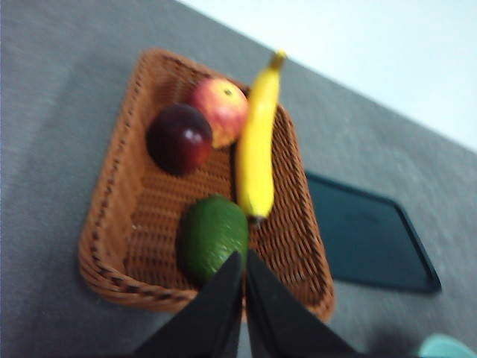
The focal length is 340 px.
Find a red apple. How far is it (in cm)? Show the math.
Location: (220, 109)
Edges: (208, 79), (237, 138)
Apparent size = √((237 - 208)² + (138 - 79)²) = 66 px
Real size ≈ 7.1 cm
Distance from the camera = focal length × real size / apparent size = 340 × 7.1 / 66 = 36.6 cm
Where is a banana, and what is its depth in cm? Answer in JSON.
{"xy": [257, 142], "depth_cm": 37.7}
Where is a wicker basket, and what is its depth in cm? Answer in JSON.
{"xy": [112, 215], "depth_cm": 23.1}
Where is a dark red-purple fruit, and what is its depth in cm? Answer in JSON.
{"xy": [179, 138], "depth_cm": 30.9}
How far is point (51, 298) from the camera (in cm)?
23.2
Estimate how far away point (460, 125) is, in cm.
90.1
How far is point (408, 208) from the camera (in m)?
0.568
